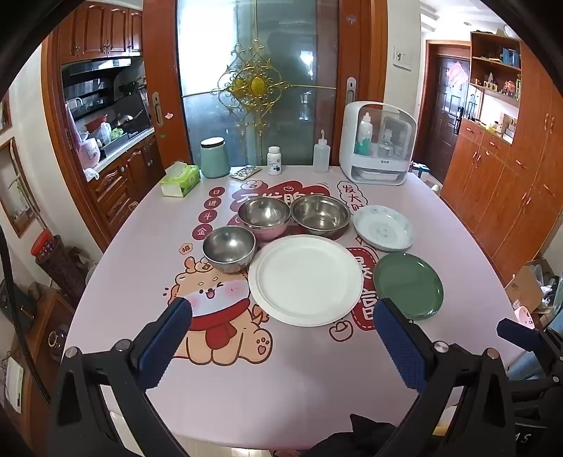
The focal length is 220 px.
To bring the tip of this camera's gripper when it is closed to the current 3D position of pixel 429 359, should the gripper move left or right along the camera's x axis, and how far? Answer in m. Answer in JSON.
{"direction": "right", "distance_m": 0.056}

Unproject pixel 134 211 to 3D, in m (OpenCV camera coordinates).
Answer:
(-0.510, -0.095, 0.633)

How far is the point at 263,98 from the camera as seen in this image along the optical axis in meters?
0.692

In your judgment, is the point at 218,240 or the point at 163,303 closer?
the point at 163,303

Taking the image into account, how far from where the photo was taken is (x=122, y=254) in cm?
48.1

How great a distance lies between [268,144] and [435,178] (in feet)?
9.427

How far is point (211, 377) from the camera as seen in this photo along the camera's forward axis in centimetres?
28.4

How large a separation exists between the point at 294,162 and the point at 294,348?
2.476ft

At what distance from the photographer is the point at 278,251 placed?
1.582 feet

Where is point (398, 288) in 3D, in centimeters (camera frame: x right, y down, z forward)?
(24.7, 10.5, 39.7)

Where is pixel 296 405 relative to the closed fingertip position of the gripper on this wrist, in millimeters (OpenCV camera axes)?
(25, 217, 123)

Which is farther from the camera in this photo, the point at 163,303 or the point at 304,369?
the point at 163,303

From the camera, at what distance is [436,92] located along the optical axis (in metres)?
2.003

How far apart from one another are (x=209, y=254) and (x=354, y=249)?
330mm

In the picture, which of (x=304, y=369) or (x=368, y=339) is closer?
(x=304, y=369)

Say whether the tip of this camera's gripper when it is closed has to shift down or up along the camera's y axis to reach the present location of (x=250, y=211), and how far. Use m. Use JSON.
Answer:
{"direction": "up", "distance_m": 0.099}

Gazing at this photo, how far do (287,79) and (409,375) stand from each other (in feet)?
2.847

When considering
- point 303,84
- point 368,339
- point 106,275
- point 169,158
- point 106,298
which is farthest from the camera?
point 169,158

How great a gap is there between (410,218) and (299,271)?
41.5 centimetres

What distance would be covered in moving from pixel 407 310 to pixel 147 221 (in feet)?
2.408

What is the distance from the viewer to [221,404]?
0.823ft

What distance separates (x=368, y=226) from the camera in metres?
0.546

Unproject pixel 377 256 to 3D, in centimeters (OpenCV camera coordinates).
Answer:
(23.3, 4.2, 47.9)

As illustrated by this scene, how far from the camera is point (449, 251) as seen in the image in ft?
1.566

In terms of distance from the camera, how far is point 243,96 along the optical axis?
2.246ft

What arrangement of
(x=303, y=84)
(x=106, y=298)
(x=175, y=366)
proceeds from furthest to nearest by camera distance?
(x=303, y=84) > (x=106, y=298) > (x=175, y=366)

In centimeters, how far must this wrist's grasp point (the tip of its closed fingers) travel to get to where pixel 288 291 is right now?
29.0
